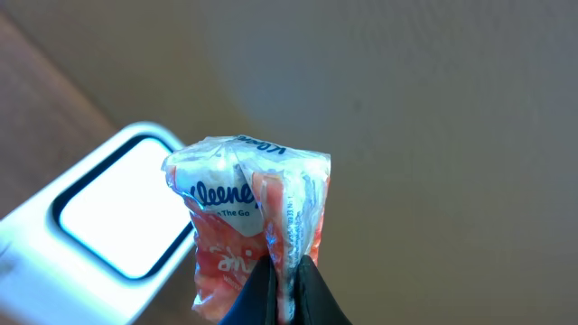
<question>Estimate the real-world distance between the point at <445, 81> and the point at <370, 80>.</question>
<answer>4.8 cm</answer>
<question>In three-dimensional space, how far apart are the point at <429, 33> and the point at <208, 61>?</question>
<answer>15.8 cm</answer>
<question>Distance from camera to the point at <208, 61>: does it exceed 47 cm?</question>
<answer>Nope</answer>
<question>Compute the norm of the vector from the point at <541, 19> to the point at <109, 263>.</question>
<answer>28.4 cm</answer>
